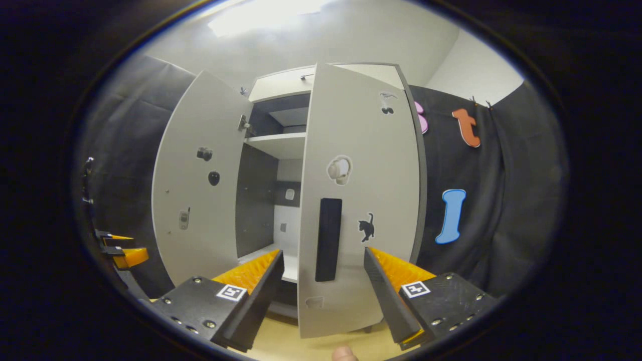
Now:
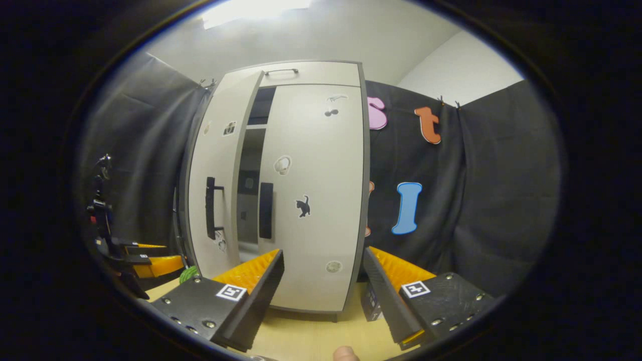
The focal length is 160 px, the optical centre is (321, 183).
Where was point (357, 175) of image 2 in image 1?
[414, 180]
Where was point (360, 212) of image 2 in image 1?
[418, 223]
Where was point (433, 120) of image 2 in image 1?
[470, 122]
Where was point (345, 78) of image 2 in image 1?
[387, 81]
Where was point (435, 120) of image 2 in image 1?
[472, 122]
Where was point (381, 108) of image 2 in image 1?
[420, 112]
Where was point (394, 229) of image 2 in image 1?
[438, 239]
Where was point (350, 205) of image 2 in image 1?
[408, 215]
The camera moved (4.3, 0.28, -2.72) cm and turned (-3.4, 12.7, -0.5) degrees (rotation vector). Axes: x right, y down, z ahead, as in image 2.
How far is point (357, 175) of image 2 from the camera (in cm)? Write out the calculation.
Same point in image 1: (414, 180)
Lens distortion: too large to triangulate
Estimated depth ≈ 34.5 cm
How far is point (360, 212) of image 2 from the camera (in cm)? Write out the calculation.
Same point in image 1: (418, 223)
Lens distortion: too large to triangulate
Estimated depth ≈ 33.9 cm
